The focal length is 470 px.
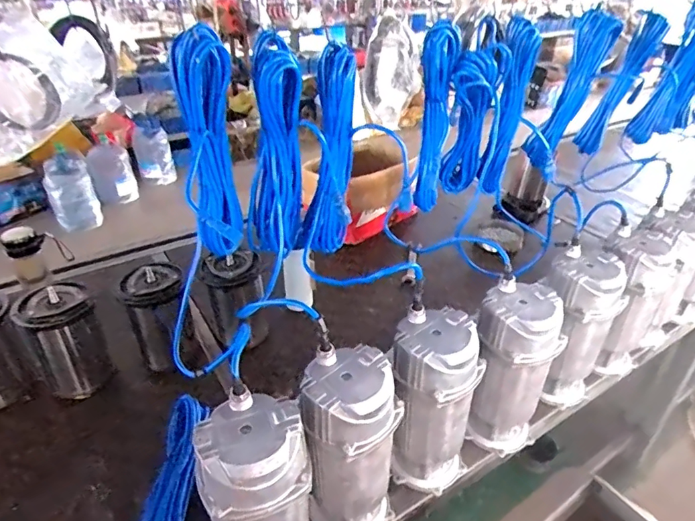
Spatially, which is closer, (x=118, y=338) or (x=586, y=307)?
(x=586, y=307)

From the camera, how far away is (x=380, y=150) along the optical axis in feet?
5.55

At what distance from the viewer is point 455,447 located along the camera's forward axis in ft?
2.47

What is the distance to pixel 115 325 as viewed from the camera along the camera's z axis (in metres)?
0.95

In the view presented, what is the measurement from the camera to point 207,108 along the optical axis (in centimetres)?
69.8

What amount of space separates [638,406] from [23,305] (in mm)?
1772

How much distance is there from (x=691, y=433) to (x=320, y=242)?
1.92m

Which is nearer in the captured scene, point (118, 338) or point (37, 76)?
point (37, 76)

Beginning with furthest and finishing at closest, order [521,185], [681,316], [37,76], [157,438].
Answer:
[521,185], [681,316], [157,438], [37,76]

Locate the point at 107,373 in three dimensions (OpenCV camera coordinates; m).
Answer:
(-0.501, 0.236, 0.986)

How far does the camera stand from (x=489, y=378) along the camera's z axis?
762mm

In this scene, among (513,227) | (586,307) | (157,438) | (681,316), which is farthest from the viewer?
(513,227)

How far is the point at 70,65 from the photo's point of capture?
0.59 m

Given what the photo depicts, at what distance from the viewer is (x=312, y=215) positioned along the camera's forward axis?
86.8 centimetres

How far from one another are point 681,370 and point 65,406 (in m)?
1.74

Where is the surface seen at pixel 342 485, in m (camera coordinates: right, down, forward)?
(-0.007, 0.303, 0.637)

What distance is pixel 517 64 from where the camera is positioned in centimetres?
96.8

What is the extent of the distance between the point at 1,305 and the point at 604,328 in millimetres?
1124

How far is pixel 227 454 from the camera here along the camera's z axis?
0.52 m

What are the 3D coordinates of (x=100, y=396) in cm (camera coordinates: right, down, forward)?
(-52.1, 28.8, 99.7)

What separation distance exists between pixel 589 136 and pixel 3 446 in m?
1.59

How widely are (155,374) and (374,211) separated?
0.77 m

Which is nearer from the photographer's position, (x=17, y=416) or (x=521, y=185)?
(x=17, y=416)
